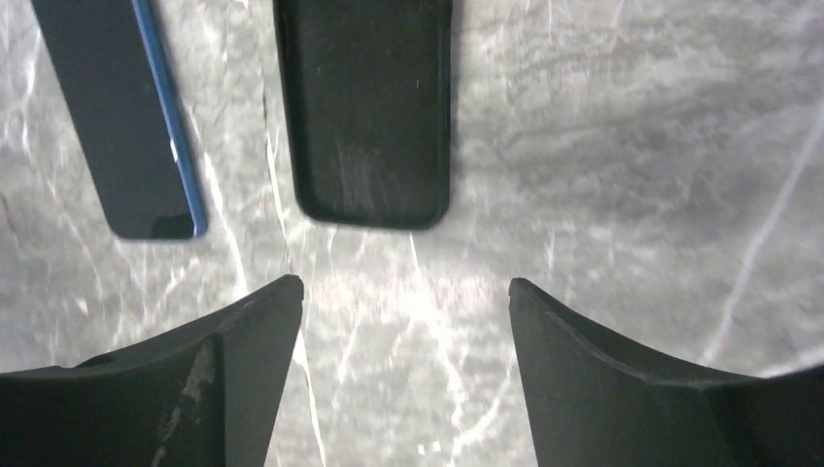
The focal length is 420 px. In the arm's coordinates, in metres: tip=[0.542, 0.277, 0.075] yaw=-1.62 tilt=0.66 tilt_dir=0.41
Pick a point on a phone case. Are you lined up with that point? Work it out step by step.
Phone case: at (361, 48)
Spot straight below the gripper: (447, 237)
Error right in the picture ≈ -0.038 m
Error up in the picture ≈ 0.085 m
Picture right, in the arm's axes = (cos(yaw), sin(yaw)) = (cos(-1.62), sin(-1.62)) = (-0.049, -0.999)
Picture up, in the arm's axes = (-sin(yaw), cos(yaw)) = (0.999, -0.049)
Move = error right · picture right + error up · picture up = -0.038 · (-0.049, -0.999) + 0.085 · (0.999, -0.049) = (0.087, 0.034) m
Target = tip + move = (0.542, 0.277) + (0.087, 0.034) = (0.629, 0.311) m
Distance to move = √(0.087² + 0.034²) = 0.093 m
Lined up (within 0.02 m)? 0.093 ≥ 0.02, so no
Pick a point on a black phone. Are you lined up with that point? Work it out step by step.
Black phone: at (101, 36)
Spot straight below the gripper: (447, 237)
Error right in the picture ≈ -0.182 m
Error up in the picture ≈ 0.096 m
Picture right, in the arm's axes = (cos(yaw), sin(yaw)) = (cos(-1.62), sin(-1.62)) = (-0.049, -0.999)
Picture up, in the arm's axes = (-sin(yaw), cos(yaw)) = (0.999, -0.049)
Move = error right · picture right + error up · picture up = -0.182 · (-0.049, -0.999) + 0.096 · (0.999, -0.049) = (0.105, 0.177) m
Target = tip + move = (0.542, 0.277) + (0.105, 0.177) = (0.647, 0.454) m
Distance to move = √(0.105² + 0.177²) = 0.206 m
Lined up (within 0.02 m)? 0.206 ≥ 0.02, so no
